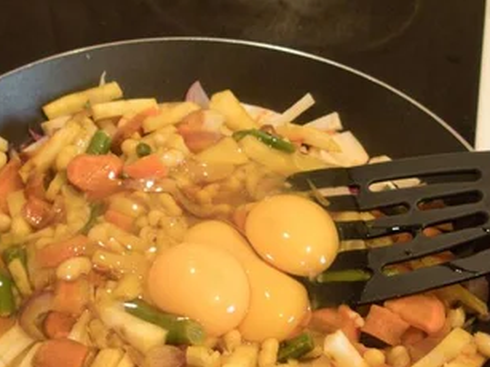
[request] Please report the distance between the lens and the orange carrot piece at 61,361. In cm, please.
[reply] 45.3 centimeters
[request] Has the surface at 185,53 got more than 40 centimeters of space between it and the camera? Answer yes or no.
[reply] yes
[request] Depth reading at the surface at 66,292 in cm?
[reply] 47.7 centimeters
[request] How far off is the surface at 182,224 from whoever took this picture in cm?
[reply] 50.5 centimeters
[request] Estimate depth: the surface at 222,364. In cm, please.
[reply] 44.6 centimeters
